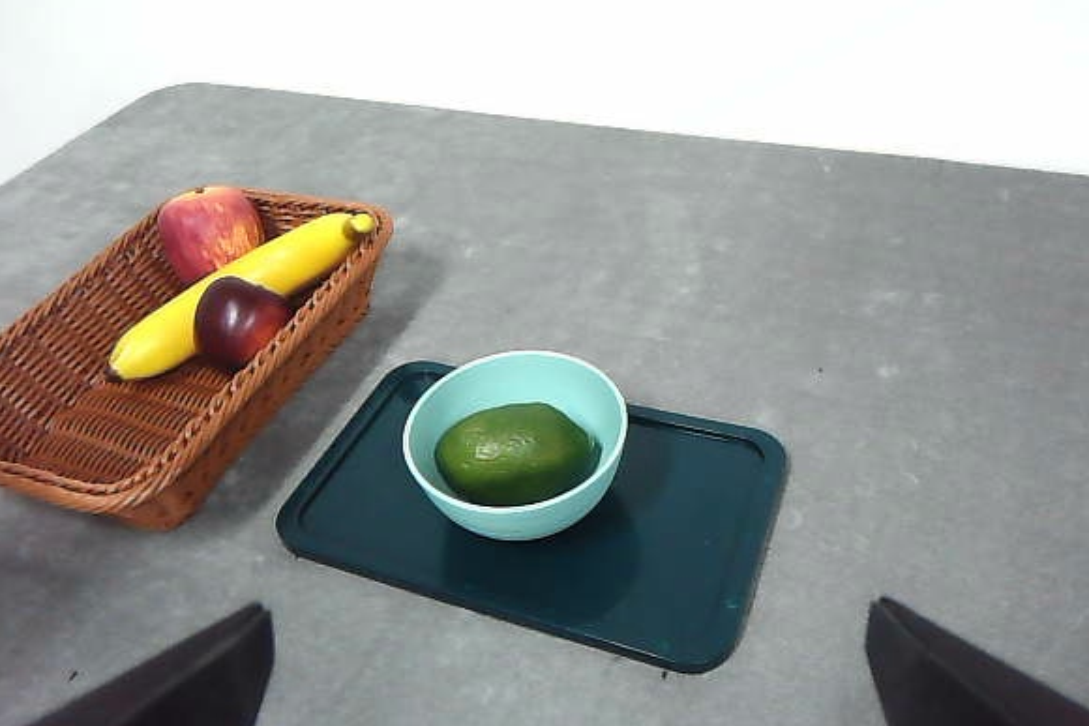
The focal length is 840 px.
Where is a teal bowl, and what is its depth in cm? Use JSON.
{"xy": [523, 376], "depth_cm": 49.5}
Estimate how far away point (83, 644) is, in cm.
44.9
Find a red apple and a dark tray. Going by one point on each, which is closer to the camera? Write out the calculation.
Red apple: pixel (210, 226), depth ≈ 59.9 cm
Dark tray: pixel (649, 582), depth ≈ 44.1 cm
Depths: 44.1 < 59.9
Closer: dark tray
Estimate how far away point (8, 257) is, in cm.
73.6
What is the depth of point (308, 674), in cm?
42.4
